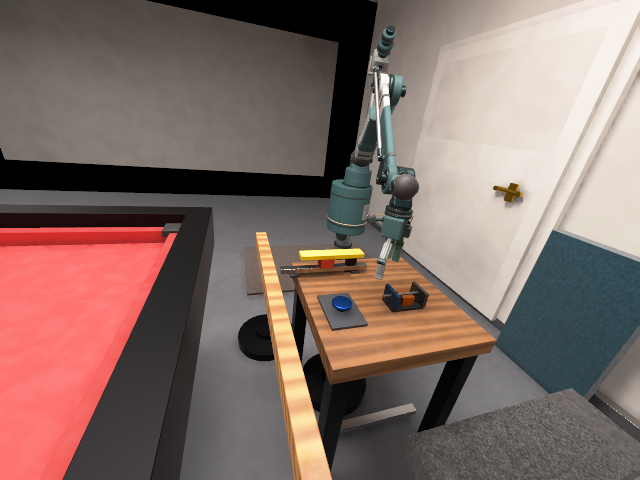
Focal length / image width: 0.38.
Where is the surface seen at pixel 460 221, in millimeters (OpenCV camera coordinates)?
(1245, -164, 2325)

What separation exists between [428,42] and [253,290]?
10.181 feet

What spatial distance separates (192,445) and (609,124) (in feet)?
8.675

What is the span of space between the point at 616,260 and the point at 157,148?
708.4cm

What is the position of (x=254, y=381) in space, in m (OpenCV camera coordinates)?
(-0.358, 0.773, 1.433)

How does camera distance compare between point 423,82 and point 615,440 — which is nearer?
point 615,440

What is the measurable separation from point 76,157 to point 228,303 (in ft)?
19.664

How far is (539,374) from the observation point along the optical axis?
5.287ft

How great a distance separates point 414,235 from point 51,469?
2.971 m

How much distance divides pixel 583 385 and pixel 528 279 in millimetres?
595

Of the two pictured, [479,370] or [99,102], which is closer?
[479,370]

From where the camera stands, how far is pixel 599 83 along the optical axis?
1422mm

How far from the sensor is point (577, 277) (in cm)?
142.0

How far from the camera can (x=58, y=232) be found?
0.890m

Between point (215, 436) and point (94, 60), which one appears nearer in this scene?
point (215, 436)

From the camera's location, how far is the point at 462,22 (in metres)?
2.376

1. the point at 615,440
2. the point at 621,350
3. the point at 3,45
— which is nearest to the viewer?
the point at 615,440

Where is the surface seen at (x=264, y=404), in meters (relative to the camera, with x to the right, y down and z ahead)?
(-0.280, 0.830, 1.325)

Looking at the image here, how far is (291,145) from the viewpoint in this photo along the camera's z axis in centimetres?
656.9

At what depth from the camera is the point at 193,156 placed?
6058mm

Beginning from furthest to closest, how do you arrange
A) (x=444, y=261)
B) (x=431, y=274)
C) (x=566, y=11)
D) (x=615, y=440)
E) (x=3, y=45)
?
(x=3, y=45) > (x=431, y=274) > (x=444, y=261) > (x=566, y=11) > (x=615, y=440)

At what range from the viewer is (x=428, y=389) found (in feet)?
4.933

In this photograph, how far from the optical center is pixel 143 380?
1.300 feet
